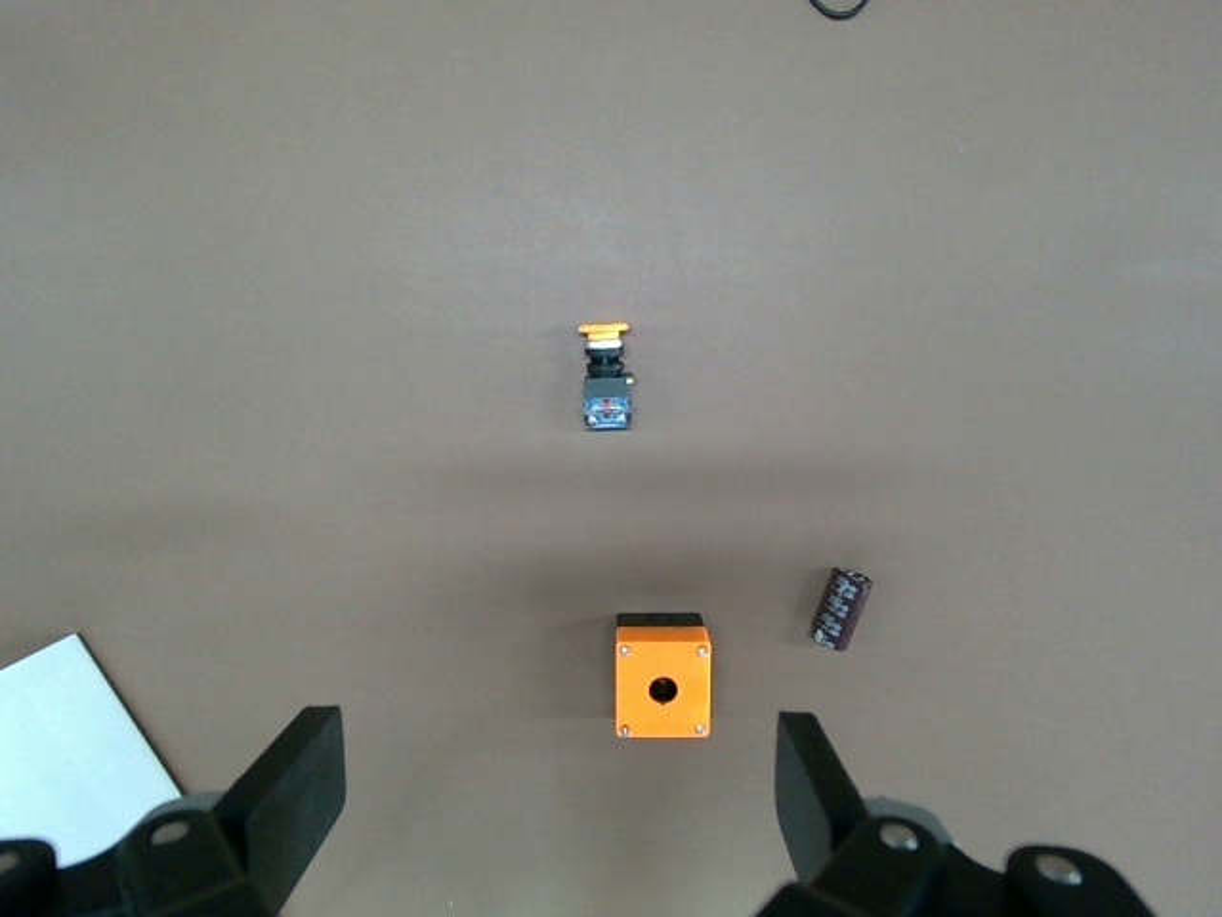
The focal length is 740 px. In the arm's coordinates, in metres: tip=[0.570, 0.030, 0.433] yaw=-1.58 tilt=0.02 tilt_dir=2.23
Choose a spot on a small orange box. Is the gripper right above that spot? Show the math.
Small orange box: at (663, 650)
Going straight down, the gripper lands at: (605, 466)
Error right in the picture ≈ 0.043 m
Error up in the picture ≈ -0.132 m
Picture right, in the arm's axes = (cos(yaw), sin(yaw)) = (cos(-1.58), sin(-1.58)) = (-0.009, -1.000)
Picture up, in the arm's axes = (-sin(yaw), cos(yaw)) = (1.000, -0.009)
Move = error right * picture right + error up * picture up = 0.043 * (-0.009, -1.000) + (-0.132) * (1.000, -0.009) = (-0.132, -0.042) m
New position = tip + move = (0.570, 0.030) + (-0.132, -0.042) = (0.438, -0.012) m
Distance to move = sqrt((-0.132)^2 + (-0.042)^2) = 0.139 m
Lined up (within 0.02 m)? 0.139 >= 0.02, so no
